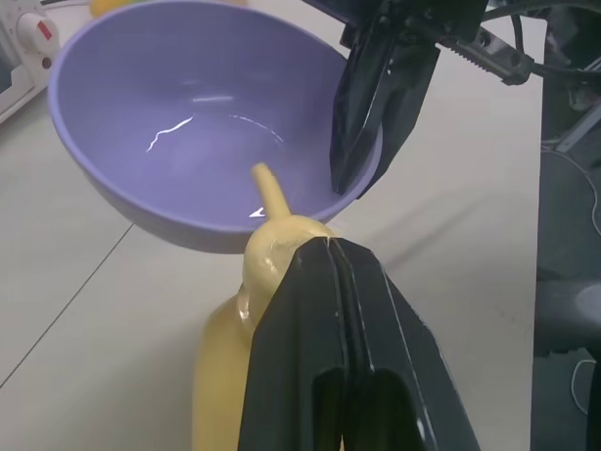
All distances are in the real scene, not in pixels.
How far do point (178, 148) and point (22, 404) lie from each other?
0.760ft

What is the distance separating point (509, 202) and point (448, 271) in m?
0.123

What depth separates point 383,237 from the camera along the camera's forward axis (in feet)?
1.234

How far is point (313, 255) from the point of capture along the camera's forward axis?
8.0 cm

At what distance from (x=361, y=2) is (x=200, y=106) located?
96 millimetres

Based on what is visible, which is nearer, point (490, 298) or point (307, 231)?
point (307, 231)

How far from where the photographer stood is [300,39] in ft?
0.636

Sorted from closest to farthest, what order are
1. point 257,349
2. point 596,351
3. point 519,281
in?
point 257,349 < point 519,281 < point 596,351

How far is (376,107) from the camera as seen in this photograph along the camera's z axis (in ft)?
0.509

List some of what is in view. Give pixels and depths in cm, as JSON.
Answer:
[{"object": "bowl", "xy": [186, 135], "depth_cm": 19.9}]

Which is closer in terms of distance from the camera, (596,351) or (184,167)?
(184,167)

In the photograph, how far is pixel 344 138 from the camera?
156 millimetres

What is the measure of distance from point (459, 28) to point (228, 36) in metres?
0.109

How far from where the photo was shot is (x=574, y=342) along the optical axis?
1.577 ft

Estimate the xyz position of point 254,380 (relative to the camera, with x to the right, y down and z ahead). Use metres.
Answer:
(-0.007, 0.024, 0.061)

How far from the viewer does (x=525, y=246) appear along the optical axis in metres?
0.391

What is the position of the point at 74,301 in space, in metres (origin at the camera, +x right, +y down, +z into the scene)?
(-0.185, 0.063, 0.316)

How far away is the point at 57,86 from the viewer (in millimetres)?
131
